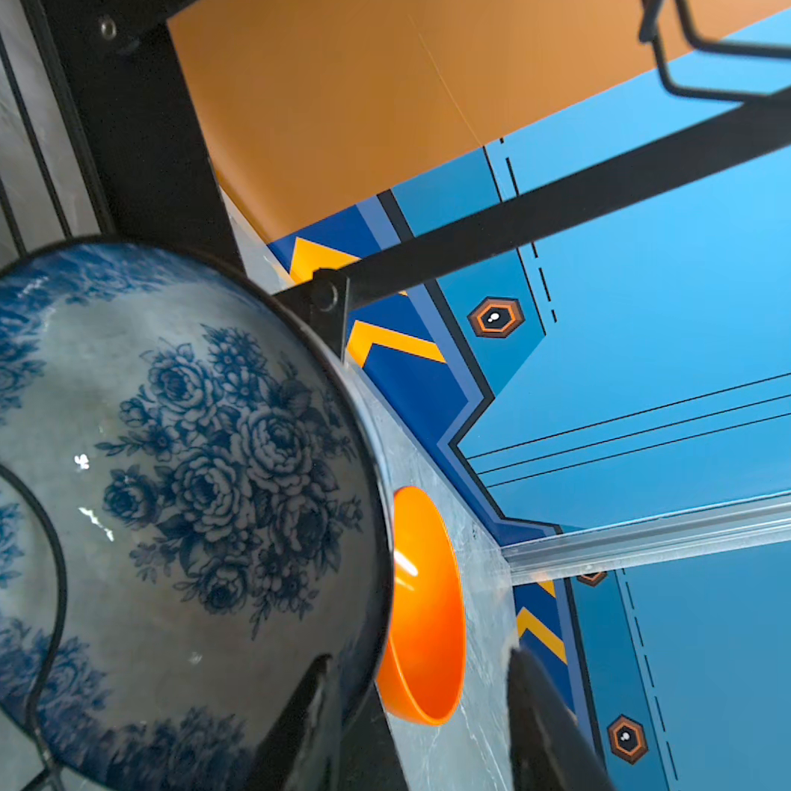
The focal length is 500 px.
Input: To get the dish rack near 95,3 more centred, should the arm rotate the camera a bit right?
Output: No.
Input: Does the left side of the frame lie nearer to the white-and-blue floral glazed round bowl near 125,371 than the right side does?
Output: Yes.
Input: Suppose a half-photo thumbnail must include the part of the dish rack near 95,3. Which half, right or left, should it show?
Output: Left.
